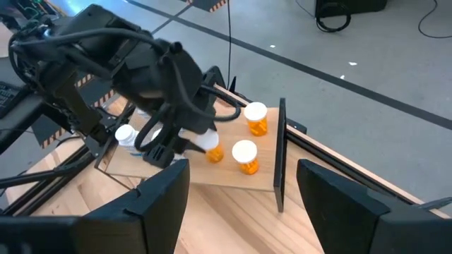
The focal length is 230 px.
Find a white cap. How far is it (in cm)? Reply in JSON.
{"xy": [245, 148], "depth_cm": 41.2}
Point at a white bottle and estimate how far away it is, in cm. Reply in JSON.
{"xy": [126, 134], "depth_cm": 47.5}
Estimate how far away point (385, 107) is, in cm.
155.3
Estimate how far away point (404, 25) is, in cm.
194.6
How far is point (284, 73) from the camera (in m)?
1.948
